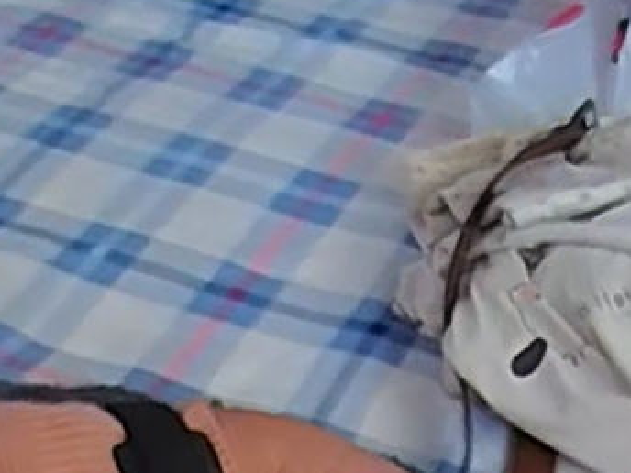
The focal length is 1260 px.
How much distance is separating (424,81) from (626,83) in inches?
7.32

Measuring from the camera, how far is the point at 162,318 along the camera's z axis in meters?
0.82

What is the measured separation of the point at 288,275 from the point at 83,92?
0.26 meters

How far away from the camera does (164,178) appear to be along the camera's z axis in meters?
0.92

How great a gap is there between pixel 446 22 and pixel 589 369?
1.658 ft

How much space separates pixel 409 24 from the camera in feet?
3.61

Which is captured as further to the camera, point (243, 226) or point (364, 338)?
point (243, 226)

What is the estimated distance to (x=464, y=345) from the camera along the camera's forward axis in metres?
0.70

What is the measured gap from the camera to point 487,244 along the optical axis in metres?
0.78

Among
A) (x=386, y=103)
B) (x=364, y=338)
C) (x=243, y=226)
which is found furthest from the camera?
(x=386, y=103)

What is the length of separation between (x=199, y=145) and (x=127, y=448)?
0.53 meters

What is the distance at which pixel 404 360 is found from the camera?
768mm

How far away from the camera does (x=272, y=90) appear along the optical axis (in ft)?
3.30

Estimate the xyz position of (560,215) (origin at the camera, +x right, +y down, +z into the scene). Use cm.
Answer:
(14.7, -1.3, 75.1)

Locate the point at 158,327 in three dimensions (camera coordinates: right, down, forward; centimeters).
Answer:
(-9.8, 5.8, 81.9)

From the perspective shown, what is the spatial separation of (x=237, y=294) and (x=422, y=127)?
22.1 cm

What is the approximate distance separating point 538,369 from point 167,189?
1.079 ft

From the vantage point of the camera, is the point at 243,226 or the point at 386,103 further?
the point at 386,103

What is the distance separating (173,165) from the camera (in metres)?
0.93

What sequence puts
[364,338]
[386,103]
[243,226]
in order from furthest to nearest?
1. [386,103]
2. [243,226]
3. [364,338]

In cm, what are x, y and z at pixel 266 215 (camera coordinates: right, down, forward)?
(-3.3, -1.4, 88.6)

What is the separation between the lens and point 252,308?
0.83 m
